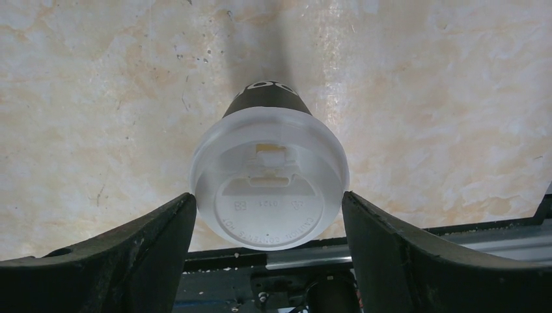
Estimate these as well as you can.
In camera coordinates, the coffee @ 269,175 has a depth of 0.14 metres.
